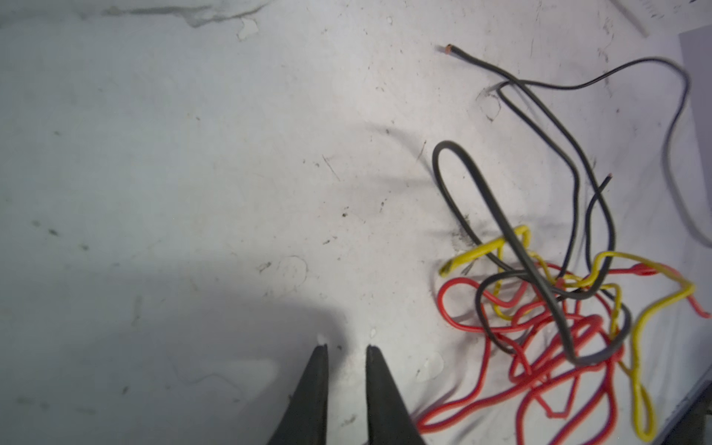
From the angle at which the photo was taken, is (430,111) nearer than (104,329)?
No

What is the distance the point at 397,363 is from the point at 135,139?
129 millimetres

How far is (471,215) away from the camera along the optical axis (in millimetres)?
147

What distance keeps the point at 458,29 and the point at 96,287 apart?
21.3 centimetres

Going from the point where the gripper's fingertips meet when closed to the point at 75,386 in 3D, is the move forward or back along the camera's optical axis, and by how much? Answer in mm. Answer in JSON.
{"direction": "back", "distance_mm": 25}

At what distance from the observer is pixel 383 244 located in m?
0.12

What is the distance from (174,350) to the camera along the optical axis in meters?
0.08

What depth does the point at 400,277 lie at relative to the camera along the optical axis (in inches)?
4.73

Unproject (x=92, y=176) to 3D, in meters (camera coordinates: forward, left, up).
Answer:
(0.075, 0.077, 0.012)

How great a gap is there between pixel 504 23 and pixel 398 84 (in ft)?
0.41

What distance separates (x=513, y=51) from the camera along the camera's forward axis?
186 mm

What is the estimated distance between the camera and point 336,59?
4.59 inches

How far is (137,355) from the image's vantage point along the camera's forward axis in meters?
0.07

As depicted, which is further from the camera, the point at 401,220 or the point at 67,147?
the point at 401,220

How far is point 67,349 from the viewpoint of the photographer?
0.07m

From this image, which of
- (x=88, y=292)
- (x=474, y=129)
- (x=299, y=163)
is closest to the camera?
(x=88, y=292)

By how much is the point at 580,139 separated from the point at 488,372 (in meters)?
0.21

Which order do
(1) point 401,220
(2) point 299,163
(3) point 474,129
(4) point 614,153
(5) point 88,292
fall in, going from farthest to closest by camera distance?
1. (4) point 614,153
2. (3) point 474,129
3. (1) point 401,220
4. (2) point 299,163
5. (5) point 88,292

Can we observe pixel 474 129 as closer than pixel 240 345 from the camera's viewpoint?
No

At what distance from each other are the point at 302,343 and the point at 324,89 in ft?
0.33

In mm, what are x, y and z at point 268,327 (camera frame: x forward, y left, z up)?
(92, 30, -37)

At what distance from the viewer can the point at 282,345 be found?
0.09m

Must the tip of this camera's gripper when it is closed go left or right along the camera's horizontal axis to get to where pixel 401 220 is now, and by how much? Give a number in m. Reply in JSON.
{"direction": "right", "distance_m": 0.027}

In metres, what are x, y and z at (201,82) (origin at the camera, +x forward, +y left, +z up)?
(0.091, 0.053, 0.046)

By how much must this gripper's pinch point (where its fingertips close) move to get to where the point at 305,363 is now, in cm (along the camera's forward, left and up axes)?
(0.3, 1.6, -0.1)

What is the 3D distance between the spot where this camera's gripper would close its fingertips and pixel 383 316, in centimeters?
2.8

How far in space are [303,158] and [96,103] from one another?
0.215 feet
